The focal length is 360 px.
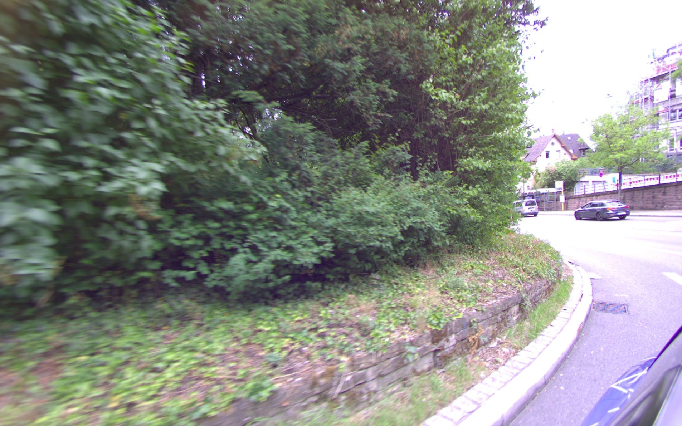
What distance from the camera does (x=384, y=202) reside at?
14.1 ft

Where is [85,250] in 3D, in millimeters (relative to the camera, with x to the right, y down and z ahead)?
(-1576, 225, 2180)

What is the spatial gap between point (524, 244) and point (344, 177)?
5867 mm

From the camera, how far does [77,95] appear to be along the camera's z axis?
199 cm

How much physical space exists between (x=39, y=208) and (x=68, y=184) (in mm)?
206

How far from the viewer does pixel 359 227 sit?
11.4ft

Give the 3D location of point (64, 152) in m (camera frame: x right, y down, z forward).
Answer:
(-1.62, -0.34, 2.06)

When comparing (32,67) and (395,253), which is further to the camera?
(395,253)

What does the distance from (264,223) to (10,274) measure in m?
1.74

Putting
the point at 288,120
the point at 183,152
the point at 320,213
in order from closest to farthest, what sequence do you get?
the point at 183,152
the point at 288,120
the point at 320,213

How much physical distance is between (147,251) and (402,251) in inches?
120

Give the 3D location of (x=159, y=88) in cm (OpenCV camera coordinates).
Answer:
(-126, -83, 244)

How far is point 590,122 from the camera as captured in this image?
31891mm

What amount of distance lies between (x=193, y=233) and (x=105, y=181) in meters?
0.75

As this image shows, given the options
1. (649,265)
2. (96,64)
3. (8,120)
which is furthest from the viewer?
(649,265)

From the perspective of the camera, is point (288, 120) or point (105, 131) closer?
point (105, 131)

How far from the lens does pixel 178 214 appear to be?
2.79m

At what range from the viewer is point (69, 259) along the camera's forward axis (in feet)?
7.50

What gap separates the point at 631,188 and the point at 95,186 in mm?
41739

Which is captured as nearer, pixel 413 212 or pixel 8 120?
pixel 8 120

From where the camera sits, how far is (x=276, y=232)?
308cm

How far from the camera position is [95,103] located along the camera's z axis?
2.02 m

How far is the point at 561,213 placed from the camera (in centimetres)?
3528
